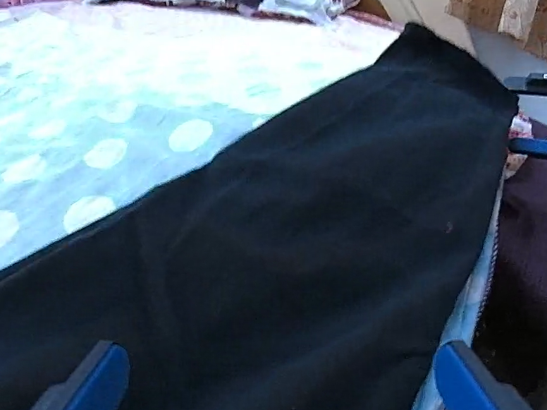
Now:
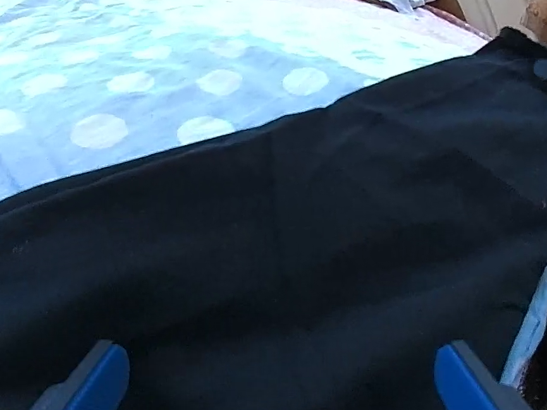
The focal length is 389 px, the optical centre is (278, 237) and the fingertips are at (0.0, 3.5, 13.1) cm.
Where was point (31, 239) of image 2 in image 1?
out of view
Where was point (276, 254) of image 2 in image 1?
[144, 338]
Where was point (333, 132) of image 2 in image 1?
[206, 194]
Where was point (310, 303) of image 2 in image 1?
[183, 382]
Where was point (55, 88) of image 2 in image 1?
out of view
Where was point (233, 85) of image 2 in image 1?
[118, 155]
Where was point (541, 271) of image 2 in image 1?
[454, 298]
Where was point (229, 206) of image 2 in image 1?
[96, 298]
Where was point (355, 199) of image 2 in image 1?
[225, 266]
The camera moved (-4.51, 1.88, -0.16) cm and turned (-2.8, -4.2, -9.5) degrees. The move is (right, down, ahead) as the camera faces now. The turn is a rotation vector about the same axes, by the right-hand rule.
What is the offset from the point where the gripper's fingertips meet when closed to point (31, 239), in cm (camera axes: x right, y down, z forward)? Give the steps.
Match in image 1: out of view, so can't triangulate
Estimated depth ≈ 11.3 cm
Right of the camera ≈ -8.4 cm
Down from the camera ≈ 0.1 cm
From the fingertips = (right, down, depth) - fingertips = (-8.4, 0.1, 11.3) - (0.0, 3.5, 13.1) = (-8.4, -3.4, -1.8) cm
Between the fingers? no
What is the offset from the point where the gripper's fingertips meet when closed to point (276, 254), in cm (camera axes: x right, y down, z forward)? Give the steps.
Match in image 1: (144, 338)
Lens distortion: too large to triangulate
Estimated depth ≈ 14.1 cm
Right of the camera = (x - centre x) · depth / focal length = (276 - 278) · 14.1 / 389 = -0.1 cm
Down from the camera = (y - centre y) · depth / focal length = (254 - 237) · 14.1 / 389 = 0.6 cm
From the fingertips = (right, down, depth) - fingertips = (-0.1, 0.6, 14.1) - (0.0, 3.5, 13.1) = (-0.1, -2.9, 1.0) cm
Between the fingers? no
